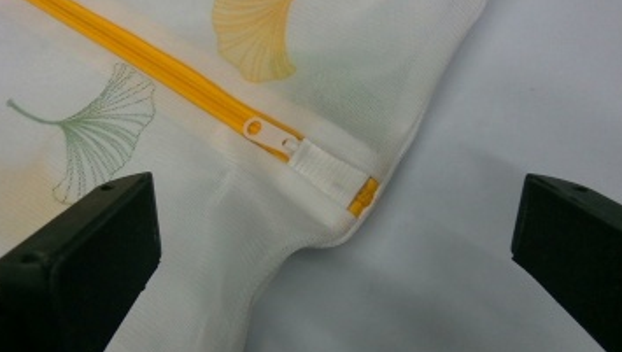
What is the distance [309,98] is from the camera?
0.14m

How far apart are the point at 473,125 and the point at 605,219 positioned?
0.07 m

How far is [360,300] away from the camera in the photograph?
0.12 m

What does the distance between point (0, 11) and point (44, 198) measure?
9.1 centimetres

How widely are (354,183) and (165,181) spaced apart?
65 mm

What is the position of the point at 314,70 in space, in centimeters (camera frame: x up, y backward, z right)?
(3.9, -13.9, 0.1)

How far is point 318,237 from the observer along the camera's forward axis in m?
0.13

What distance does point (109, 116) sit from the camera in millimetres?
144

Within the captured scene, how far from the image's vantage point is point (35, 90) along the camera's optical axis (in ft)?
0.49

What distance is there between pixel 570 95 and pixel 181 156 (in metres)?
0.13

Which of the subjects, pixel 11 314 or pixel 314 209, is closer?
pixel 11 314

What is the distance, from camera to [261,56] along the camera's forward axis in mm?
141

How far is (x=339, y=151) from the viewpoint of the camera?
13.2 centimetres

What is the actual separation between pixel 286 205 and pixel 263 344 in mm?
47

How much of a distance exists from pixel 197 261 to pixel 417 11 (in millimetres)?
119

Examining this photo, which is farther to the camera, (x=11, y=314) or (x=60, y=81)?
(x=60, y=81)

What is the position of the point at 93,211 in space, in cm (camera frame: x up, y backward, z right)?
(-0.6, -6.9, -4.0)

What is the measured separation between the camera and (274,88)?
140 mm

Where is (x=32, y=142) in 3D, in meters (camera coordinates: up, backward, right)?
(0.013, -0.144, -0.109)

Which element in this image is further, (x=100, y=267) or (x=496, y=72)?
(x=496, y=72)

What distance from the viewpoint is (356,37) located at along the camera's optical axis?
0.14m
